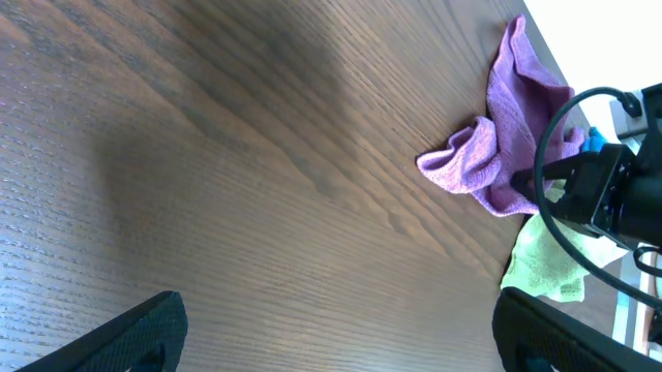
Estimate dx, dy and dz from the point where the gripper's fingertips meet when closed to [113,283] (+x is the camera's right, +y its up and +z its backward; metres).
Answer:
(-0.107, -0.014, -0.067)

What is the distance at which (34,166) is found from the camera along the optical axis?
5.61 inches

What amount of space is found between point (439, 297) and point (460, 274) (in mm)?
42

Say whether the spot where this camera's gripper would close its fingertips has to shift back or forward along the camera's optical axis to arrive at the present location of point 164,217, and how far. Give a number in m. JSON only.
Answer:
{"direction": "forward", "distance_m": 0.080}

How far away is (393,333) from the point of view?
294mm

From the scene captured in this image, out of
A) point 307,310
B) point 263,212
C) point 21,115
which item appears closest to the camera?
point 21,115

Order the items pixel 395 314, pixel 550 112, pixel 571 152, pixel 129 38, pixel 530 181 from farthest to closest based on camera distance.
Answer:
pixel 571 152, pixel 550 112, pixel 530 181, pixel 395 314, pixel 129 38

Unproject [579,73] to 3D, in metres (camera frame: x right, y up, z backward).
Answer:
(0.396, 0.182, -0.536)

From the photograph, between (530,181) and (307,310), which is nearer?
(307,310)

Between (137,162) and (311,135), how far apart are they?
0.355 ft

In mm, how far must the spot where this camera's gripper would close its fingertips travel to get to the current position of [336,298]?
165

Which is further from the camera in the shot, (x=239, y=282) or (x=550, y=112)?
(x=550, y=112)

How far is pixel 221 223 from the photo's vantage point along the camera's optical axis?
19.5cm

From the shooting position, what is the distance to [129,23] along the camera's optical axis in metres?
0.162

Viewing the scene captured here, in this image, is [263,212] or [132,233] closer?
[132,233]

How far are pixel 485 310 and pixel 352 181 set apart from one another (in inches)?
10.49

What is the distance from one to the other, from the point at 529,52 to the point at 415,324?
0.361 metres

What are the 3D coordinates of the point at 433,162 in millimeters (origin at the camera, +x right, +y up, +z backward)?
(93, 22, -314)

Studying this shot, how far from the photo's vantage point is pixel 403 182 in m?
0.295

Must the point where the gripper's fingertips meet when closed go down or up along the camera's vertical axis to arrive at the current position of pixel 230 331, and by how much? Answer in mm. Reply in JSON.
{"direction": "down", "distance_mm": 53}

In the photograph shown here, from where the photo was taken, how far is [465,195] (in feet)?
1.180

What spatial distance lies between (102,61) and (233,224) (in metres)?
0.104

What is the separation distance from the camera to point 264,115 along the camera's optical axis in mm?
209

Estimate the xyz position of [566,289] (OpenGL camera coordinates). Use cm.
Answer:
(36.1, -16.0, -51.6)

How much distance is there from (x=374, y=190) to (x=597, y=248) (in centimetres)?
38.9

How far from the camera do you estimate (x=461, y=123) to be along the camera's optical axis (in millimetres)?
349

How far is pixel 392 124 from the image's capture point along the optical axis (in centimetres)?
28.3
